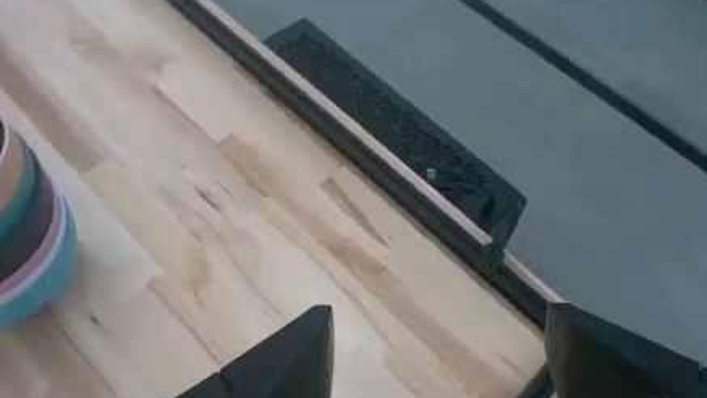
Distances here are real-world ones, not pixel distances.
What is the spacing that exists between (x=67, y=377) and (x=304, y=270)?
225 mm

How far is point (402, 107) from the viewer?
1.022 metres

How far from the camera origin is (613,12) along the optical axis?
87.00 inches

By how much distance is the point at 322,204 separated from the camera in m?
0.569

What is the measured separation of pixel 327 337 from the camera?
0.097 m

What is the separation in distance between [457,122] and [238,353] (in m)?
1.485

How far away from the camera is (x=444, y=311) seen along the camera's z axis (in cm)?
50.9

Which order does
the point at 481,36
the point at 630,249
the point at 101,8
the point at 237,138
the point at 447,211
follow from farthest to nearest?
the point at 481,36
the point at 630,249
the point at 101,8
the point at 237,138
the point at 447,211

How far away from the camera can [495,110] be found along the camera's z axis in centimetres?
186.4

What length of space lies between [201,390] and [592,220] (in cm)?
173.8

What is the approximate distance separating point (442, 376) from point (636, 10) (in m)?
2.306

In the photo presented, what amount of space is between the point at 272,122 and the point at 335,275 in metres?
0.208

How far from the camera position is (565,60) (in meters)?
2.024

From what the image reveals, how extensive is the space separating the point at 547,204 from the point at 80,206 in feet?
4.663

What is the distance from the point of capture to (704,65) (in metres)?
2.061

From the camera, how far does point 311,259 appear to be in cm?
53.2

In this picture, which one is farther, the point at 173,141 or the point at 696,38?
the point at 696,38

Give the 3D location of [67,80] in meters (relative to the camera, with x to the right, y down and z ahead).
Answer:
(-0.331, -0.137, 0.639)

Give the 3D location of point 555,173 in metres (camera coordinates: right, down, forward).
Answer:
(0.676, -0.083, 1.717)

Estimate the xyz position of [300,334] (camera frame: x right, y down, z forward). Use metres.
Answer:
(-0.009, 0.023, 0.089)

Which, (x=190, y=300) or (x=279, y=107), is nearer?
(x=190, y=300)

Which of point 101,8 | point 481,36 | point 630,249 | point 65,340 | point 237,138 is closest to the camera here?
point 65,340

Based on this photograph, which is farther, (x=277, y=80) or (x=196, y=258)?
(x=277, y=80)
